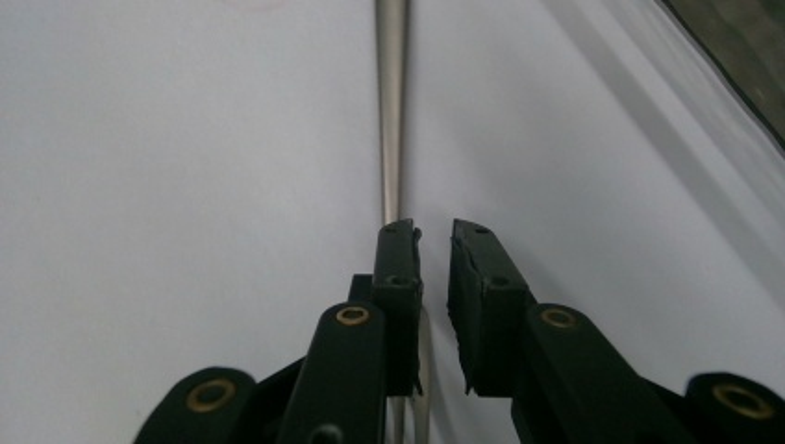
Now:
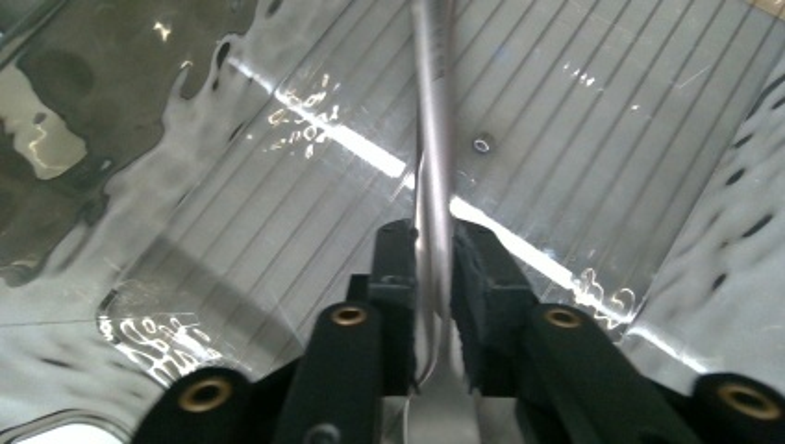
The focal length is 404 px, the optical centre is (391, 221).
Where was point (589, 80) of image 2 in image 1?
out of view
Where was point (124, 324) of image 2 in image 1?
out of view
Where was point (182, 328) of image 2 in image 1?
out of view
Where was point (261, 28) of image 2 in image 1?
out of view
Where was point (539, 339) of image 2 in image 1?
on the gripper
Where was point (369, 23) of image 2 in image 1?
out of view
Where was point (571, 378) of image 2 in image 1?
on the gripper
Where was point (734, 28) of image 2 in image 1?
out of view
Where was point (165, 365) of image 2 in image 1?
out of view
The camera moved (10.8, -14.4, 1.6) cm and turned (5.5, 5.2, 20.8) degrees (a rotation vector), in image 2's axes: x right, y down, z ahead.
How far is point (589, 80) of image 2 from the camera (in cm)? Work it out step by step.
Same point in image 1: out of view, so can't triangulate
Estimated depth ≈ 15.2 cm
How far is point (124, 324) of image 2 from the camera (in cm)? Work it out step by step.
Same point in image 1: out of view, so can't triangulate
Estimated depth ≈ 13.5 cm
